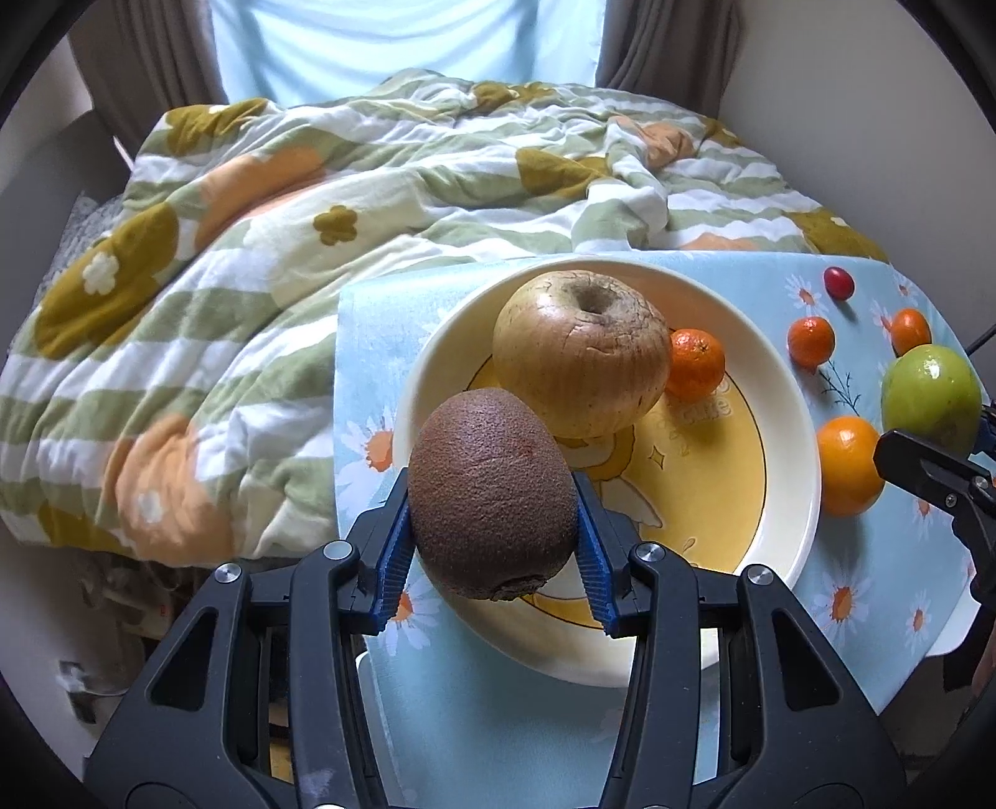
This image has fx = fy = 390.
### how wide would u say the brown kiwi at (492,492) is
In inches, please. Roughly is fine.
2 inches

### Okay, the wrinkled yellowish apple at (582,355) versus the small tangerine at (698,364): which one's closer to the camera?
the wrinkled yellowish apple

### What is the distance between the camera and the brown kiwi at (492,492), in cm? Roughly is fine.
9 centimetres

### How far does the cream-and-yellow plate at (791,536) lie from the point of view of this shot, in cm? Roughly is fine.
13 centimetres

